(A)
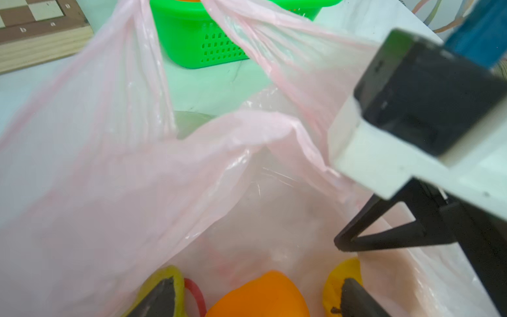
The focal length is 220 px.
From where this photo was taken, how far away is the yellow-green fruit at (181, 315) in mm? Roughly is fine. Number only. 151
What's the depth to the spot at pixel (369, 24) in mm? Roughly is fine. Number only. 423
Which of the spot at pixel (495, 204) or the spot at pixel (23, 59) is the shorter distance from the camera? spot at pixel (495, 204)
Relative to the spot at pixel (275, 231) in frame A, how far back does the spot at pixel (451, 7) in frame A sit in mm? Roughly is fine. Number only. 256
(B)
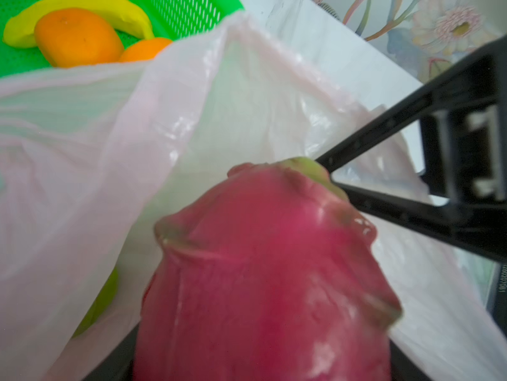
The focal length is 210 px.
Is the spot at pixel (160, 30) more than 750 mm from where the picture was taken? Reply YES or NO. NO
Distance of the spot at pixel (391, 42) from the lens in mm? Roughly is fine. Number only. 437
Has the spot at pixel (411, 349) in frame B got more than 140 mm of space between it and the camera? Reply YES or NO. YES
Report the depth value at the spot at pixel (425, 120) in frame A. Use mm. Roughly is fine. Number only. 63
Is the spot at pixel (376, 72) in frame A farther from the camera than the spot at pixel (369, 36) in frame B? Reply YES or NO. NO
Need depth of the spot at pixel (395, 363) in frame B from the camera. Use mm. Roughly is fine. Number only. 62
